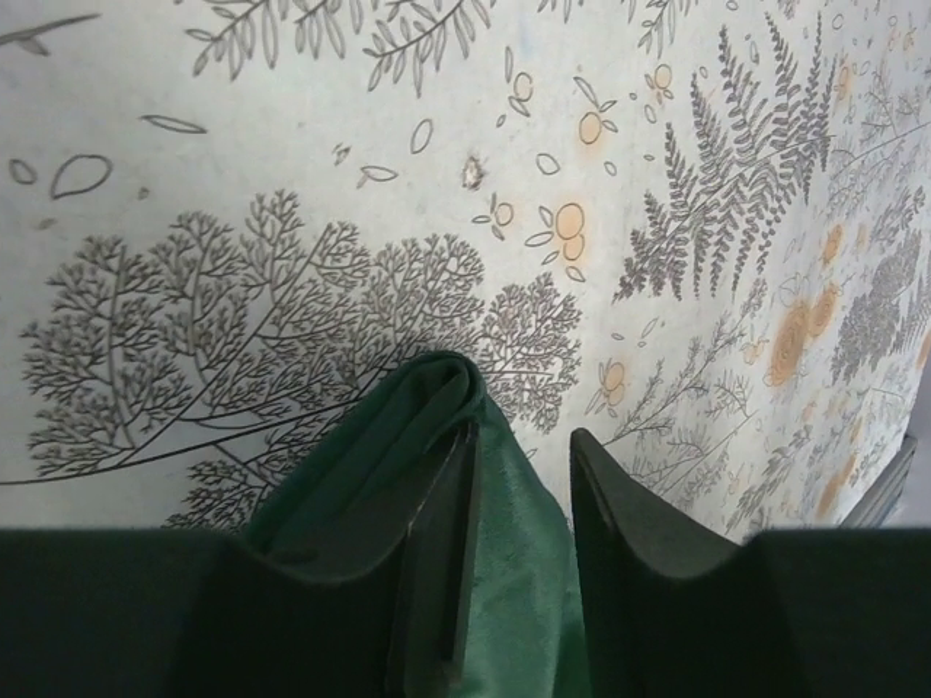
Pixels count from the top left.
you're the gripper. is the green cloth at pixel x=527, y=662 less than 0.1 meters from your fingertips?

Yes

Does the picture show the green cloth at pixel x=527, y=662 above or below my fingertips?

Below

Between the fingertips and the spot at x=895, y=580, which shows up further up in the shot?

The fingertips

